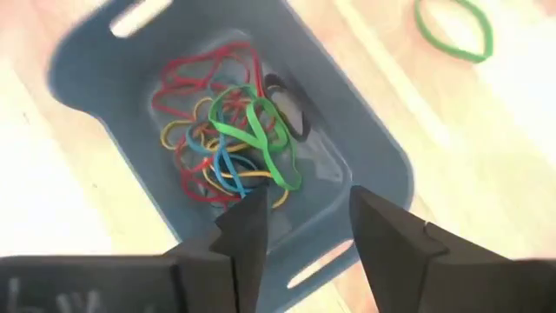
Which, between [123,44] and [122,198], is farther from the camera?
[122,198]

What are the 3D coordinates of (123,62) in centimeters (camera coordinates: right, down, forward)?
(-11.0, -6.8, 20.0)

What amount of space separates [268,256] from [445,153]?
0.159m

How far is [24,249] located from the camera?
240 mm

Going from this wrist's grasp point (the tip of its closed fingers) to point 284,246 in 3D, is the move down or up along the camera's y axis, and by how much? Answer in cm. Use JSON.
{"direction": "down", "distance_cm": 4.9}

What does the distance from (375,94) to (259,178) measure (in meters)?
0.115

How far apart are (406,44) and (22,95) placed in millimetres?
336

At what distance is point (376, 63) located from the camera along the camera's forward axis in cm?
22.8

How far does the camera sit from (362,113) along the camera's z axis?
15.5 centimetres

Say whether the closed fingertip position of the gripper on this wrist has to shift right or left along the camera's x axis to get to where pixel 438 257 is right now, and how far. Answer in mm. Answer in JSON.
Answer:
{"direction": "right", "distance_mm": 24}

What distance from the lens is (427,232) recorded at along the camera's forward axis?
0.070 meters

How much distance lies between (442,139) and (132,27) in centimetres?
27.8

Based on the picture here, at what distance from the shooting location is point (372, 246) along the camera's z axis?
0.087 meters

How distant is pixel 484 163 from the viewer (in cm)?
21.7

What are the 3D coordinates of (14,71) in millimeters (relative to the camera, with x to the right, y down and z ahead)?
(-237, -77, 253)

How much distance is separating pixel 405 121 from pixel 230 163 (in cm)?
14.1

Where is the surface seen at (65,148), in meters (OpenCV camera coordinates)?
(-0.185, -0.008, 0.244)

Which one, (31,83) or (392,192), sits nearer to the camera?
(392,192)

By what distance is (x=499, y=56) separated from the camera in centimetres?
22.1

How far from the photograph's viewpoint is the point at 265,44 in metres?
0.216

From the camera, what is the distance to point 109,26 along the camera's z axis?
17.7 cm

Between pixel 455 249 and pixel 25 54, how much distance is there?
0.348 meters

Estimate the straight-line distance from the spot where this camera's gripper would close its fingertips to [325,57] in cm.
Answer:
8.8

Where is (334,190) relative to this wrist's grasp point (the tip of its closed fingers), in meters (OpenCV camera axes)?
(0.034, 0.007, 0.109)

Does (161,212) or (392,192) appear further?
(161,212)

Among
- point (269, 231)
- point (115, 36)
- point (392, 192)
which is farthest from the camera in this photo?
point (269, 231)

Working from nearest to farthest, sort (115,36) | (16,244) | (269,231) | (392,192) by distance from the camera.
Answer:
(392,192)
(115,36)
(269,231)
(16,244)
